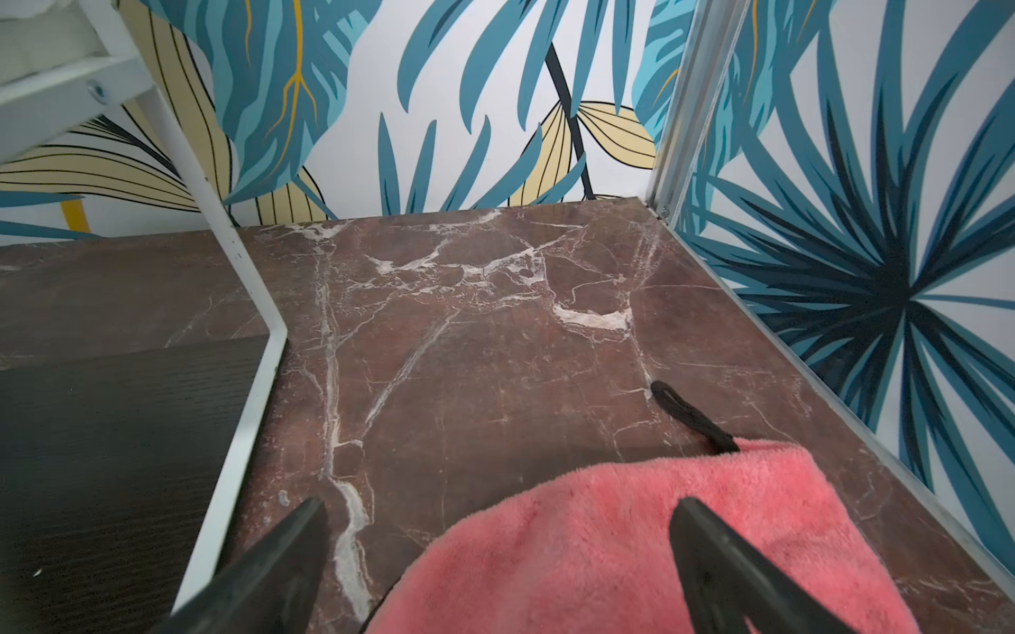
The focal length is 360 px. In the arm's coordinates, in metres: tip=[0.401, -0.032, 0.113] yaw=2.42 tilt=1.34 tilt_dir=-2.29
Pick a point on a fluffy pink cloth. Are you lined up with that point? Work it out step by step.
Fluffy pink cloth: pixel (558, 560)
Where the gripper would land if it went straight down: (500, 605)
Offset right in the image ≈ 0.025 m
Offset up in the image ≈ 0.013 m
Image right, in the arm's axes = (cos(yaw), sin(yaw)) = (cos(2.42), sin(2.42)) = (-0.751, 0.661)
Image up, in the arm's axes = (-sin(yaw), cos(yaw)) = (-0.661, -0.751)
Move = offset right × image right + offset up × image up = 0.025 × (-0.751, 0.661) + 0.013 × (-0.661, -0.751) = (-0.027, 0.007) m
Goal = tip + move = (0.401, -0.032) + (-0.027, 0.007) = (0.374, -0.025) m
Distance to move = √((-0.027)² + 0.007²) = 0.028 m
Lined up (within 0.02 m)? 0.028 ≥ 0.02, so no
